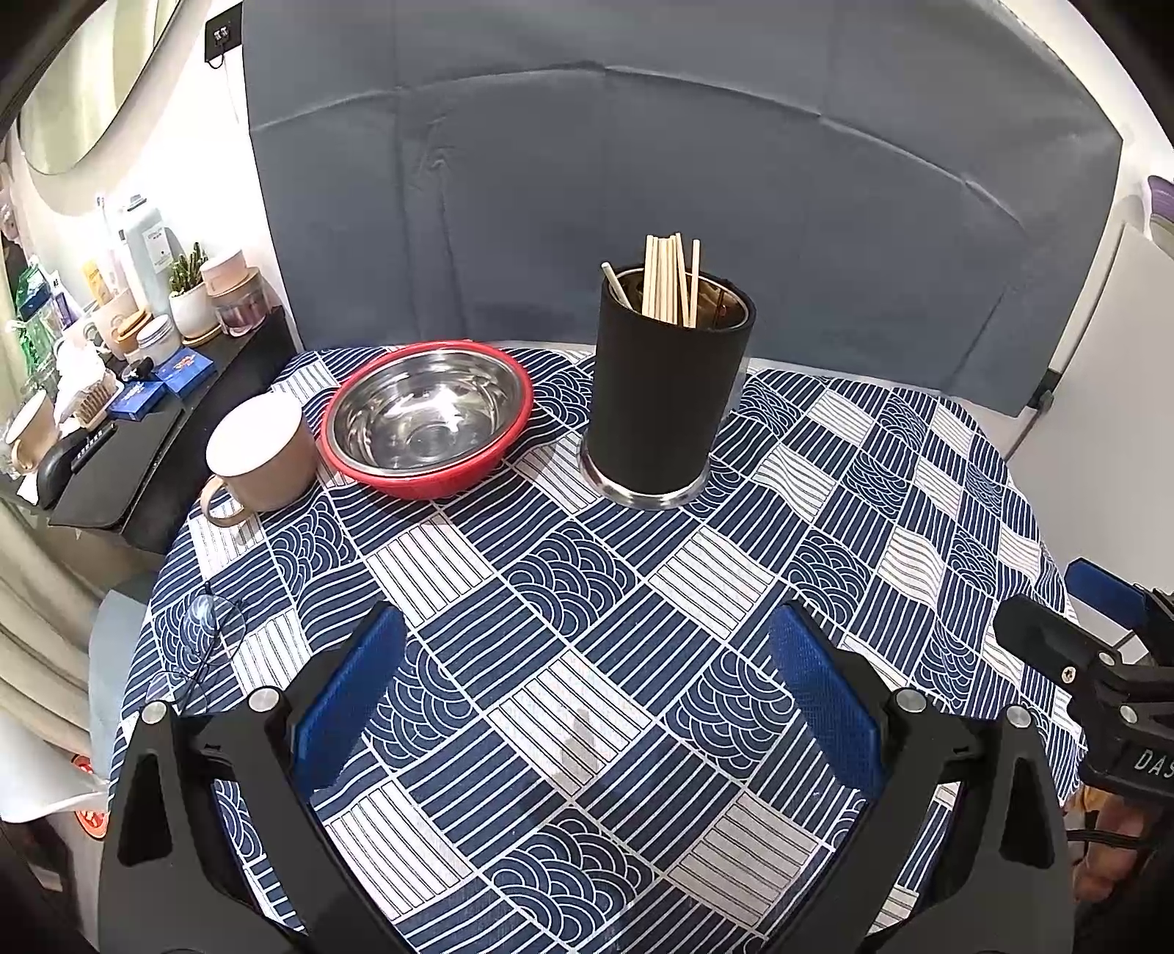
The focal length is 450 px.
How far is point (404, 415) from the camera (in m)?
0.39
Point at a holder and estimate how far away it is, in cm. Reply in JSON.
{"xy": [668, 390], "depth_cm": 29.3}
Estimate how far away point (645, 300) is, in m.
0.32
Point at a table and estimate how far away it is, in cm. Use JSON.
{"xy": [588, 558], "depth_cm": 33.3}
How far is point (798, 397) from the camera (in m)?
0.49
